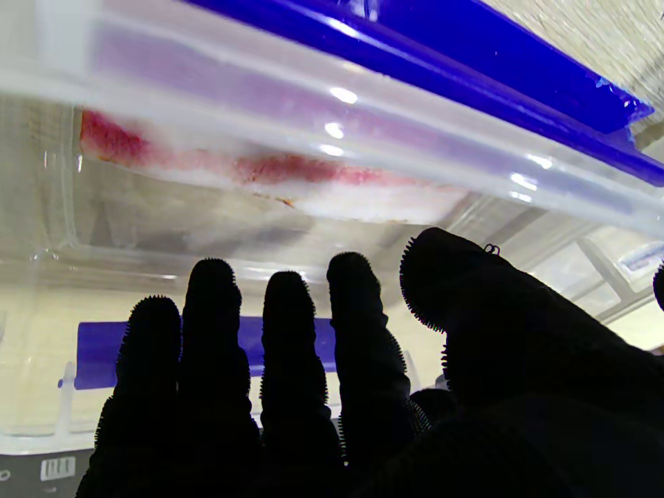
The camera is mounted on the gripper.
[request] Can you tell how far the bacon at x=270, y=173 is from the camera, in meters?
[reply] It's about 0.12 meters away.
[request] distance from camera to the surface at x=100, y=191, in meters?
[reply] That's 0.12 meters.
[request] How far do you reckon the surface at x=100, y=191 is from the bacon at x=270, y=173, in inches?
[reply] The distance is about 2 inches.
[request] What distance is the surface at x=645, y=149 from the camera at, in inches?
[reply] I'd say 7 inches.
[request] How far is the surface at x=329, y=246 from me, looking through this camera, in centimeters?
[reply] 18 centimeters or so.
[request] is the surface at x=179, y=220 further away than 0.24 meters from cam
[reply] no
